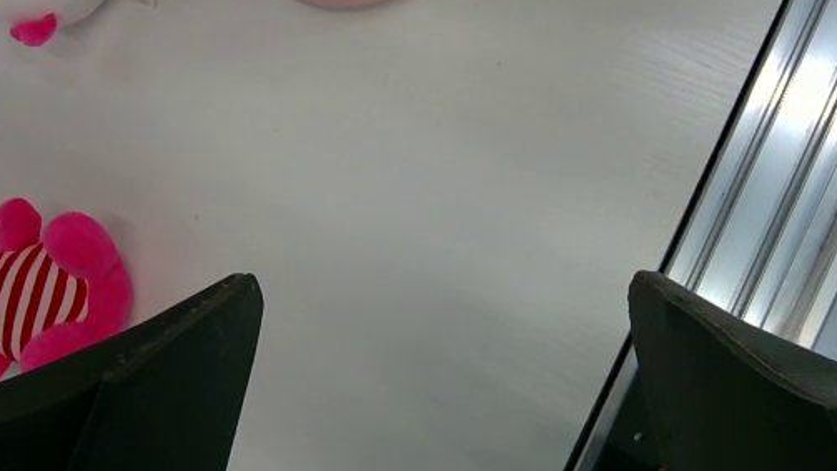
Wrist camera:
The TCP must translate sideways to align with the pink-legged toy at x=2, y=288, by 284mm left.
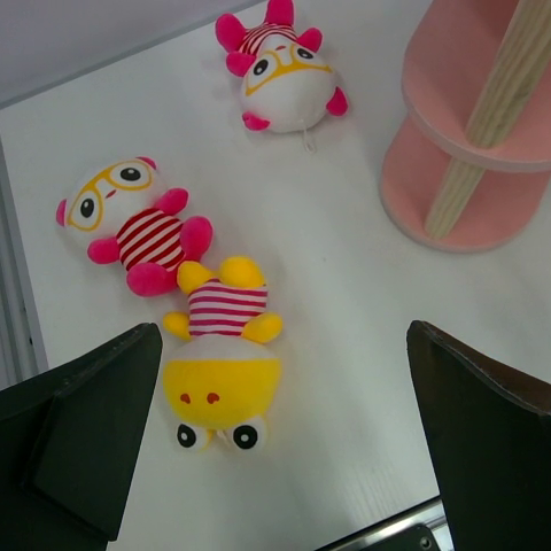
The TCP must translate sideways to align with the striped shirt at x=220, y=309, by 62mm left.
